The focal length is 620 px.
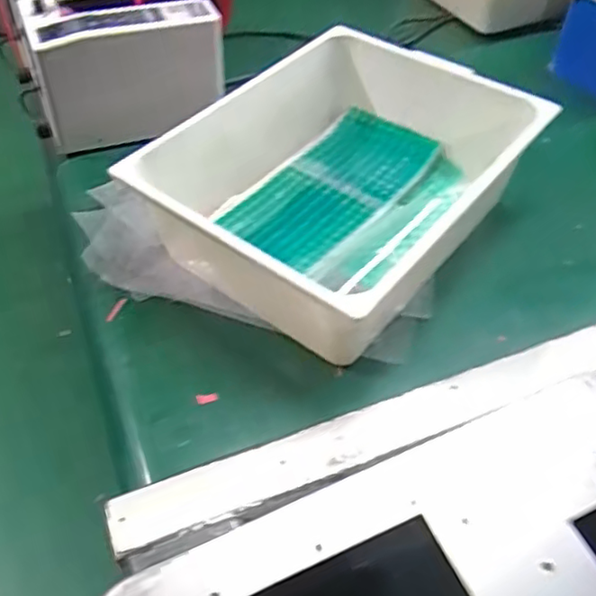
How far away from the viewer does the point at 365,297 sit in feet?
1.534

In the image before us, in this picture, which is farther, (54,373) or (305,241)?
(54,373)

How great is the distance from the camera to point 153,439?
517 mm

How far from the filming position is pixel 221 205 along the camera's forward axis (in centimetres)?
70.0

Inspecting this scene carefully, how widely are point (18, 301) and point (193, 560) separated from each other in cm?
153.8

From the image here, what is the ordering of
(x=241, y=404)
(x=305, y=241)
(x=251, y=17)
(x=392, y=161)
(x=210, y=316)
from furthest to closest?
(x=251, y=17)
(x=392, y=161)
(x=305, y=241)
(x=210, y=316)
(x=241, y=404)

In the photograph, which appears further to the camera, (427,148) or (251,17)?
(251,17)

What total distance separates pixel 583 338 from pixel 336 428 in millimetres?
254

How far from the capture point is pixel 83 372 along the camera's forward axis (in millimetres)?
1687

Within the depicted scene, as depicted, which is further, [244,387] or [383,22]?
[383,22]

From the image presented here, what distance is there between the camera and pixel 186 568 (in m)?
0.332

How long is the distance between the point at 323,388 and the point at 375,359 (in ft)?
0.197

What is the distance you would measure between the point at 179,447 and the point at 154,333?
12.4cm

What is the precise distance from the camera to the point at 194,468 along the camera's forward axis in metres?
0.502

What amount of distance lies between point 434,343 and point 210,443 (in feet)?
0.747

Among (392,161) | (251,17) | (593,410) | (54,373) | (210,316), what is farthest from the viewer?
(54,373)

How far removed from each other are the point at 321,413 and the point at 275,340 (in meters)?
0.087

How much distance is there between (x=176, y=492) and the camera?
19.40 inches

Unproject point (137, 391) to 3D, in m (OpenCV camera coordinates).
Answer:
(-0.142, 0.082, 0.551)

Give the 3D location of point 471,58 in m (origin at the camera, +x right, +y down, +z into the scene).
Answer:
(0.283, -0.391, 1.016)

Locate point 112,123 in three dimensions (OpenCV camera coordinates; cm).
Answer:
(-26.5, -24.9, 89.2)

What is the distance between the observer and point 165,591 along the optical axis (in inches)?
12.85

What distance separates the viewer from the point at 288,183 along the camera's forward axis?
28.07 inches
